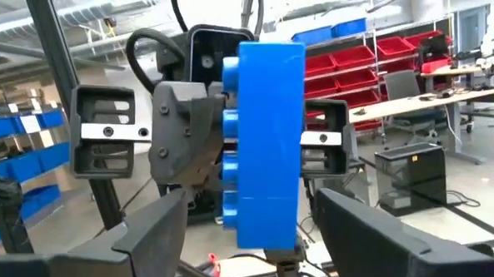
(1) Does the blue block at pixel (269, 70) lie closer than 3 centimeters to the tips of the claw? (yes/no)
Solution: No
